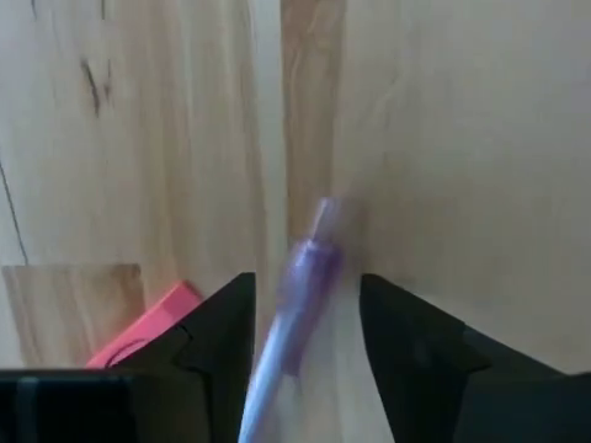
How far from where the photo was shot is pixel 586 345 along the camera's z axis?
12.2 cm

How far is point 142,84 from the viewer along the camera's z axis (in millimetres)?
104

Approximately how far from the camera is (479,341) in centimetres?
6.9

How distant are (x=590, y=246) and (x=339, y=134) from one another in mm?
77

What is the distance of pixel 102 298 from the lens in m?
0.12

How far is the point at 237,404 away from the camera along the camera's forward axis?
7.7cm

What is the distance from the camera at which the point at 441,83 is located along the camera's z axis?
10.3 cm

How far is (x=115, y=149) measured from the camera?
0.11m

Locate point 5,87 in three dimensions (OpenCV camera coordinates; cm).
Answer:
(-7.9, -3.6, 10.5)

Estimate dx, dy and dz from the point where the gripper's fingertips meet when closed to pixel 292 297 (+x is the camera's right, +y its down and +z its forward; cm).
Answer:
(-0.6, 0.2, 0.7)

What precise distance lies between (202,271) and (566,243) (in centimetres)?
10.4

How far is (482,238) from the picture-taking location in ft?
0.37

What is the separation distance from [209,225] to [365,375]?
67 mm

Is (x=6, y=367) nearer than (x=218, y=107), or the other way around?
(x=218, y=107)

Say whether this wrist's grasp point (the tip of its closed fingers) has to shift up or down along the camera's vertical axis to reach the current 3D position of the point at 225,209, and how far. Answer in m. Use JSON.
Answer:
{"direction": "up", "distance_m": 0.023}

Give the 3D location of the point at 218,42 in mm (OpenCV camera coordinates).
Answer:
(-20, -46, 101)

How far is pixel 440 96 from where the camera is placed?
0.342ft

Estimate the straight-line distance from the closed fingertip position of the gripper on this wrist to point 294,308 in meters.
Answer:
0.01

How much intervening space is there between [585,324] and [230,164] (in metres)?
0.11

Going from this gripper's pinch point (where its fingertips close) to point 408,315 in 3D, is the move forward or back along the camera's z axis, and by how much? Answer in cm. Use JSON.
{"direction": "back", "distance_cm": 3.1}

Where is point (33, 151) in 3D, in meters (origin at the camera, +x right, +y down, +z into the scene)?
(-0.074, -0.020, 0.109)

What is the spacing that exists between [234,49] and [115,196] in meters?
0.05

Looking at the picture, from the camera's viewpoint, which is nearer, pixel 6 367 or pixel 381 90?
pixel 381 90

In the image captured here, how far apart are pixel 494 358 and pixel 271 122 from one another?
0.07 meters
